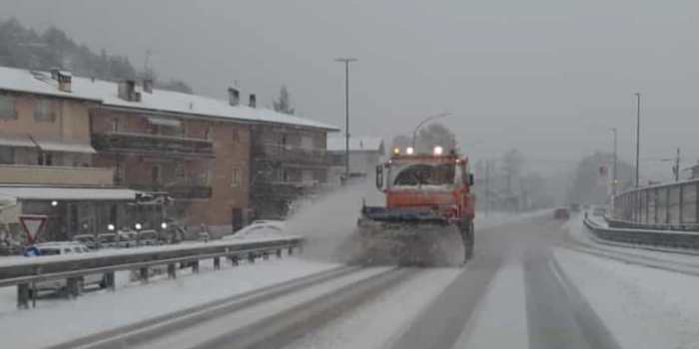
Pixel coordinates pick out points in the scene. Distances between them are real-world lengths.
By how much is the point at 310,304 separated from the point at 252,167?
58400 mm

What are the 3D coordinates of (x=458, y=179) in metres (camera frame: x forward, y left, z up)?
(25.59, -3.10, -0.16)

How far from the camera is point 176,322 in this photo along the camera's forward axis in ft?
41.7

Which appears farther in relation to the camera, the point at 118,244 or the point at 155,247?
the point at 118,244

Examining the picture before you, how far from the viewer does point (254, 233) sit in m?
38.3

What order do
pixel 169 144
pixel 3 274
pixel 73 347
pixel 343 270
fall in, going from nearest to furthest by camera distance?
pixel 73 347, pixel 3 274, pixel 343 270, pixel 169 144

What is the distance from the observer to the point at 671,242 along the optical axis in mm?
39188

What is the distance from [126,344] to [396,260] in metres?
14.3

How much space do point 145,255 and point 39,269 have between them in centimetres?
363

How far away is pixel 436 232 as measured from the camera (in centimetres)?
2408

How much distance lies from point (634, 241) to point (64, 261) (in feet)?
120

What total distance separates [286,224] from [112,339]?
69.4 feet

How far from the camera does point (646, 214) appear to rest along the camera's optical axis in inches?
1918

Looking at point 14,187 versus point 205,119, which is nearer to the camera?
point 14,187

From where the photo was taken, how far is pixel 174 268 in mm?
19438

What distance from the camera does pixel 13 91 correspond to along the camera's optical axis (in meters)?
50.8

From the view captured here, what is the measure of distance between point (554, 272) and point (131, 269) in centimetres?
1103

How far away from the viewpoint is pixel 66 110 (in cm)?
5441

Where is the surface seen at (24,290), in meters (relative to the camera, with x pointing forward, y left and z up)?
(14.23, 5.12, -1.83)

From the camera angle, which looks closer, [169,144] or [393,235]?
[393,235]

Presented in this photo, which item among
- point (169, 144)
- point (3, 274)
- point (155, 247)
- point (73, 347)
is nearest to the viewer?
point (73, 347)

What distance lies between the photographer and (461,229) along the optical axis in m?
25.3

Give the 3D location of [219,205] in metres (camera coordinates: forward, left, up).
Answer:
(68.50, 9.87, -2.38)
